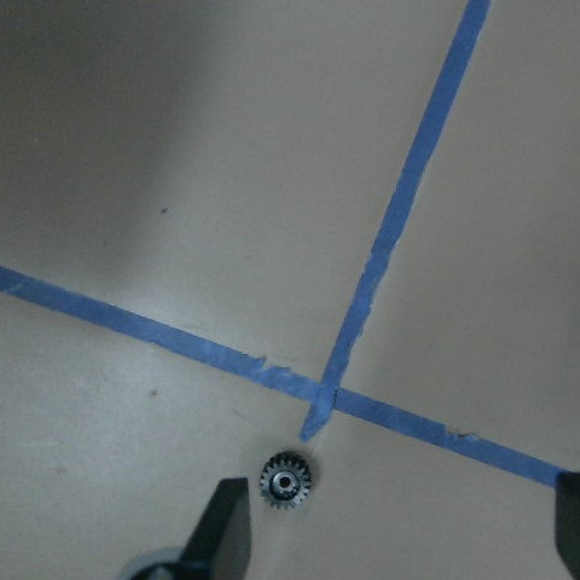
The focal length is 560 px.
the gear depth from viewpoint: 244 millimetres
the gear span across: 22 millimetres
